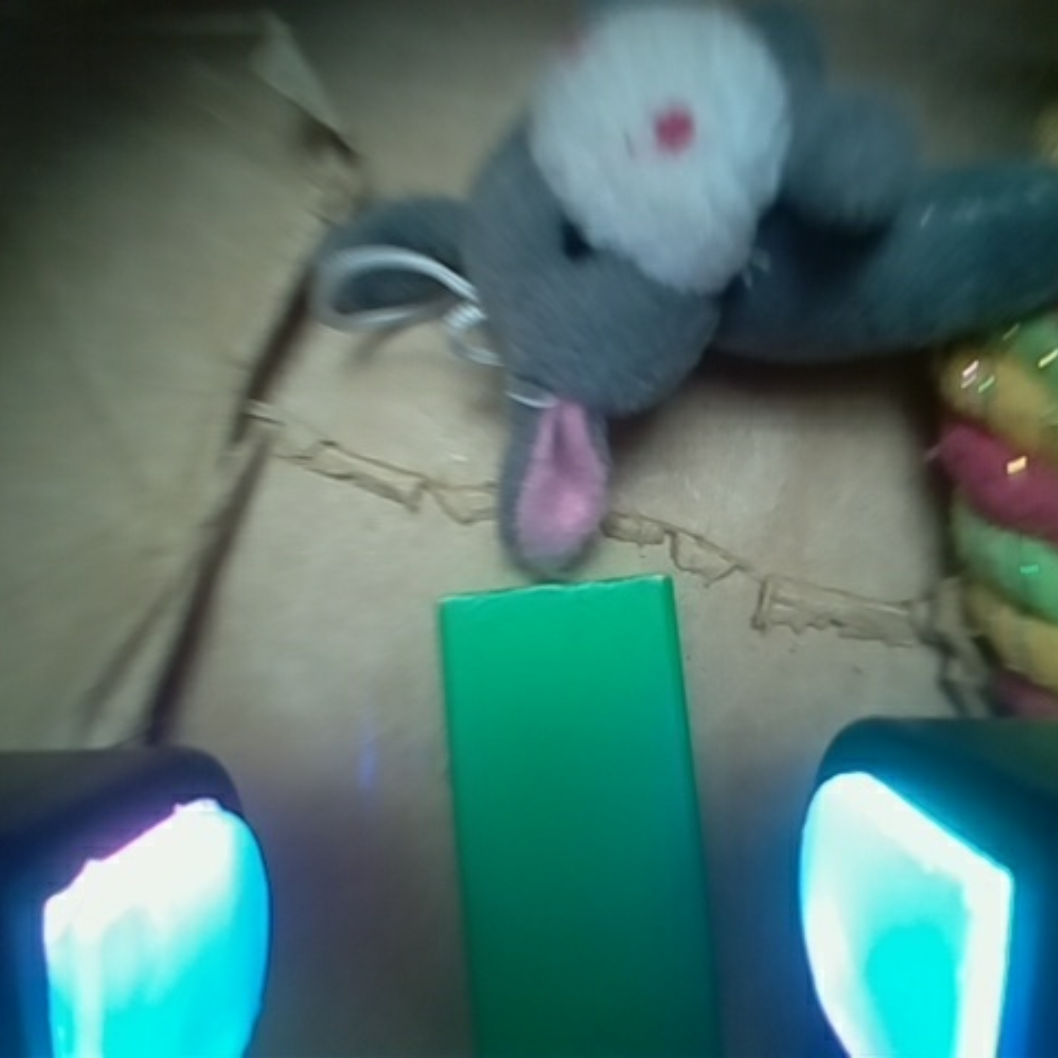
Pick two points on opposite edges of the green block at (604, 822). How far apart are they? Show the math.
Actual size ≈ 2.8 cm
Edges: (458, 837), (697, 814)
Size in pixels = sqrt((697 - 458)^2 + (837 - 814)^2) = 240 px
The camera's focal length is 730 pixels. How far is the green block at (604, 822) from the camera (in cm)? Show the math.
Distance from the camera = focal length * actual size / size in pixels = 730 * 2.8 / 240 = 8.5 cm
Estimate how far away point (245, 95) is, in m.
0.111
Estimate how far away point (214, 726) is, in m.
0.103
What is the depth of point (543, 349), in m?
0.079
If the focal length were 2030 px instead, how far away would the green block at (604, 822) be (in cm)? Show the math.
Distance from the camera = focal length * actual size / size in pixels = 2030 * 2.8 / 240 = 23.7 cm
